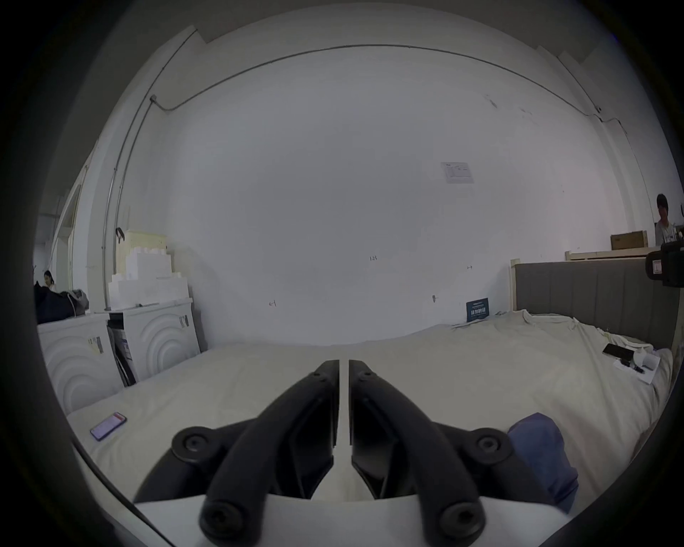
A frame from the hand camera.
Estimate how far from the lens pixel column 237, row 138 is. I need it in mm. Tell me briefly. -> Roughly 1219 millimeters from the viewpoint.
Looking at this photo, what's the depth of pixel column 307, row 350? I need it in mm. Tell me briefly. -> 1003 millimeters.
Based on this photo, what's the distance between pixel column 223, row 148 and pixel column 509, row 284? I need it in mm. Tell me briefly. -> Approximately 2363 millimeters.
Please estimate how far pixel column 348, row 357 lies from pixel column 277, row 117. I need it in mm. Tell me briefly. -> About 1703 millimeters apart.
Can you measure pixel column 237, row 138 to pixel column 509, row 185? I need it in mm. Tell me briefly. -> Roughly 2120 millimeters.
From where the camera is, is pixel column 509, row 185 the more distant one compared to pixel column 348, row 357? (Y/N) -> Y.
